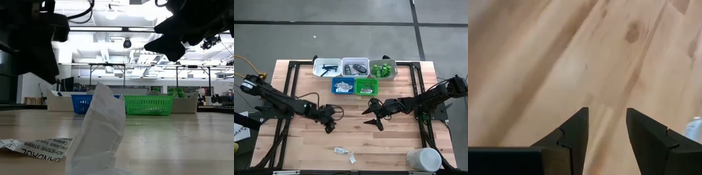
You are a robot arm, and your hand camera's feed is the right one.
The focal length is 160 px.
Input: Does the end effector have to travel left to line up with the white packet seen at (693, 128)?
[1] Yes
[2] No
Output: [2]
Input: What is the up/down distance the TCP must travel in the tool frame to align with the white packet seen at (693, 128)?
[1] down by 8.1 cm
[2] up by 8.1 cm
Output: [1]
Input: What's the distance to the white packet seen at (693, 128) from the camera position?
[1] 45.8 cm
[2] 12.0 cm
[3] 23.5 cm
Output: [3]
